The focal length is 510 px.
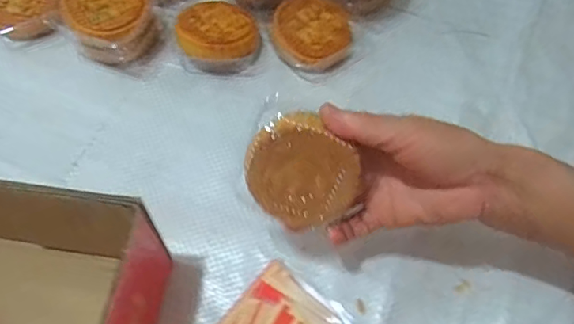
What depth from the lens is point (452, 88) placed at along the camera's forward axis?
47.9cm

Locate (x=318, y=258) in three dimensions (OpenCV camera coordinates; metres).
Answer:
(0.024, 0.074, 0.391)

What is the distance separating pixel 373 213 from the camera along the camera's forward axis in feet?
1.115

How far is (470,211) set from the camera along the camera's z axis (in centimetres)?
31.0

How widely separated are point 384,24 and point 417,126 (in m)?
0.253

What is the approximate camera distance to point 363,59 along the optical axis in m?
0.495

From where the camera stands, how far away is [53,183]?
422 mm

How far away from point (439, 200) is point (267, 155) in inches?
4.36

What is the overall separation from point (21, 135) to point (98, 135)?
0.225ft

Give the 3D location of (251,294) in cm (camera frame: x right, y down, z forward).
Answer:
(-2.6, 9.4, 36.2)

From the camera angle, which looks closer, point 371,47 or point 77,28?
point 77,28

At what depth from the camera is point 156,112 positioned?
1.513 feet

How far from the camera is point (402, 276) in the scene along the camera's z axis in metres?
0.388

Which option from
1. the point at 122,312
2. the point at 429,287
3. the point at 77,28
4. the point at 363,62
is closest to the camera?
the point at 122,312

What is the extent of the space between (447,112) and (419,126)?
178mm

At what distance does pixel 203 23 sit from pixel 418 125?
0.252 m

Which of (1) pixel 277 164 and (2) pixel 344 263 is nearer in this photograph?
(1) pixel 277 164

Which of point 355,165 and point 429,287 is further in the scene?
point 429,287

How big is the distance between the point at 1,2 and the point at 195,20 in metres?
0.191

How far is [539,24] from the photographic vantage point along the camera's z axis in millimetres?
510

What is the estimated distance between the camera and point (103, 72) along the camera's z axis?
48.0cm

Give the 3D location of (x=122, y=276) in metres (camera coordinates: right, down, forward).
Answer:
(-0.096, 0.067, 0.296)

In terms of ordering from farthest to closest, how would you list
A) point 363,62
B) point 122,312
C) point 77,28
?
point 363,62 → point 77,28 → point 122,312
